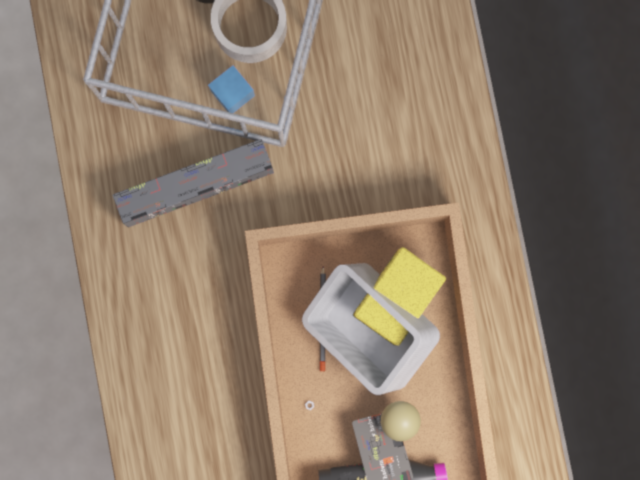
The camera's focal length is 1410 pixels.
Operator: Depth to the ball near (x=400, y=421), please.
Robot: approx. 1.66 metres
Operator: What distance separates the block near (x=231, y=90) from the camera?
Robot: approx. 1.75 metres
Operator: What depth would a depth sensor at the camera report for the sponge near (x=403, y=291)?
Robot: approx. 1.68 metres
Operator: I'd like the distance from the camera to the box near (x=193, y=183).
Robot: approx. 1.74 metres
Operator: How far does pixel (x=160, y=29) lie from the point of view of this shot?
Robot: approx. 1.80 metres
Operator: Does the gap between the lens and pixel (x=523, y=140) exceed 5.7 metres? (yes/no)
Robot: no
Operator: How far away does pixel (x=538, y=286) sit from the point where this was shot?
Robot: approx. 2.51 metres
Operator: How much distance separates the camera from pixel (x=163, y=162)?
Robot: approx. 1.79 metres
